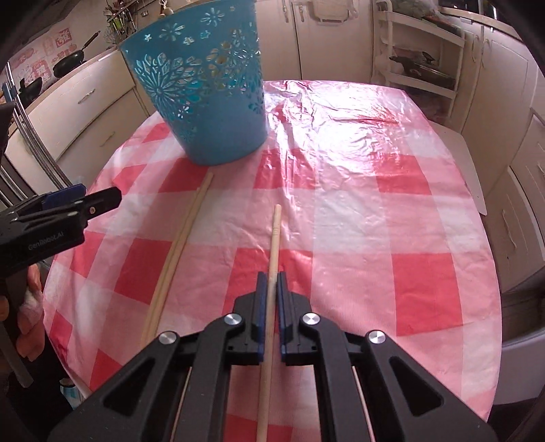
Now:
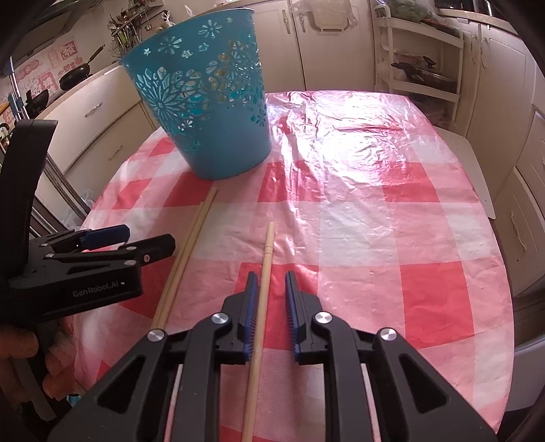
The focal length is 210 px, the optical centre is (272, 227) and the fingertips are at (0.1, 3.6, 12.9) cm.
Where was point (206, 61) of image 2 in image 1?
[207, 48]
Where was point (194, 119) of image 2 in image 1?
[191, 106]
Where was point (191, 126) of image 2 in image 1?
[188, 113]
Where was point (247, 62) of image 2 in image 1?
[247, 50]
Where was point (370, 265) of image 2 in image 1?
[363, 252]
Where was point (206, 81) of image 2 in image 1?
[206, 68]
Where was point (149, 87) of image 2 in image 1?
[148, 73]
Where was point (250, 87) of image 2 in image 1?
[249, 75]
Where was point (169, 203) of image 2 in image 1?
[163, 189]
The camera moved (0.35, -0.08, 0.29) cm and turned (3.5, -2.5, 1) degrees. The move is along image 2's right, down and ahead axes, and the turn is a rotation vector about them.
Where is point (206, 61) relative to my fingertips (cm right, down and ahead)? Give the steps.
Match in image 1: (207, 48)
Lens distortion: too large to triangulate
Estimated depth ≈ 11.2 cm
Right of the camera ≈ -4.8 cm
Down from the camera ≈ -12.2 cm
From the fingertips = (right, down, depth) - fingertips = (-4.8, -12.2, 11.2) - (0.1, 3.6, 12.9) = (-4.9, -15.8, -1.7) cm
Would closing now pinch that exact spot? no
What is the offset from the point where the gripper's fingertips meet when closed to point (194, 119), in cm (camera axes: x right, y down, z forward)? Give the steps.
Match in image 1: (191, 106)
Lens distortion: too large to triangulate
Estimated depth ≈ 15.0 cm
Right of the camera ≈ -6.5 cm
Down from the camera ≈ -9.0 cm
From the fingertips = (right, down, depth) - fingertips = (-6.5, -9.0, 15.0) - (0.1, 3.6, 12.9) = (-6.6, -12.6, 2.1) cm
Would closing now pinch that exact spot? no
